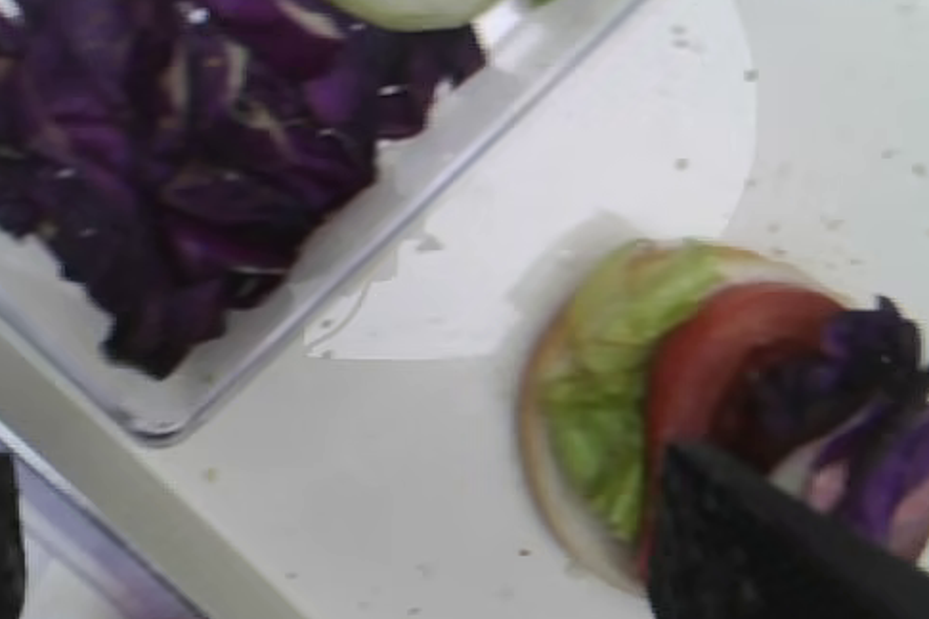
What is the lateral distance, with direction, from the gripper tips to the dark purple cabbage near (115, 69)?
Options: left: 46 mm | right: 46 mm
left: 46 mm
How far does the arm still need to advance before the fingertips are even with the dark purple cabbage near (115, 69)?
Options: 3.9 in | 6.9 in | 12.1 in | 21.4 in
3.9 in
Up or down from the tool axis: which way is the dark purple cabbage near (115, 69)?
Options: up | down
up
